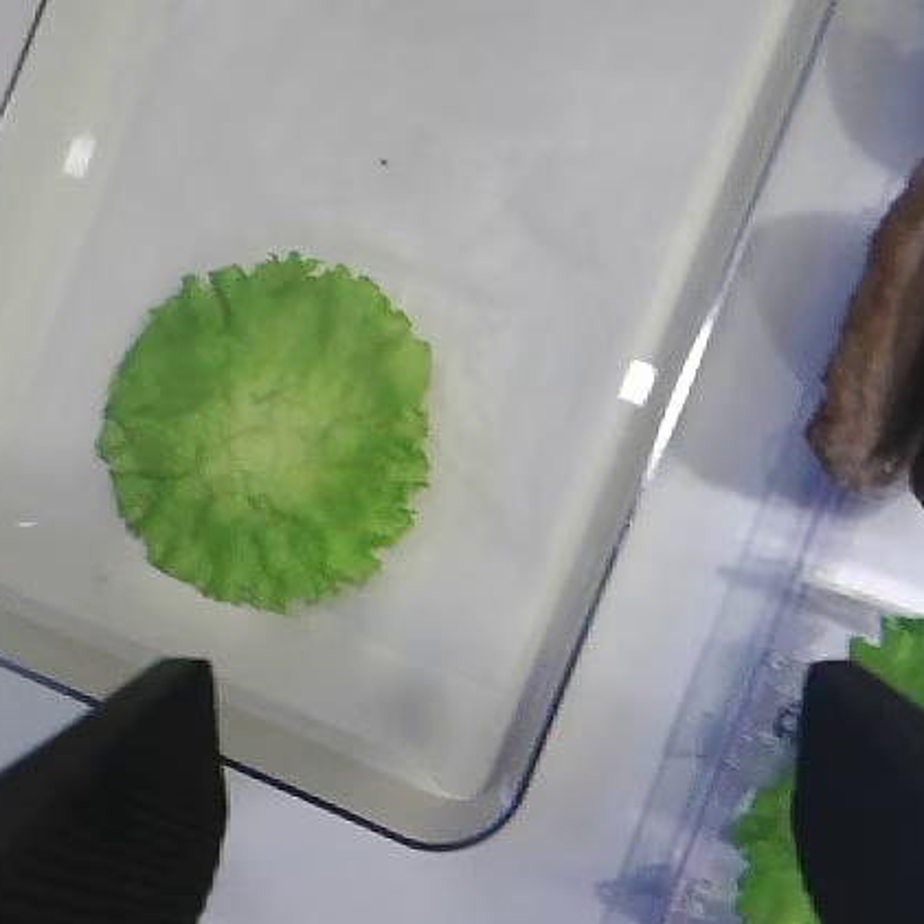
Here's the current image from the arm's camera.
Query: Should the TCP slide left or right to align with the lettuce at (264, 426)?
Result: left
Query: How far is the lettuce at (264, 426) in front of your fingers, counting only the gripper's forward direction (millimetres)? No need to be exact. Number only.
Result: 230
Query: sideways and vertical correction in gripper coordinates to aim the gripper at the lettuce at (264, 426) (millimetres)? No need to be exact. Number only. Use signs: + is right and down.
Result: [-81, 41]
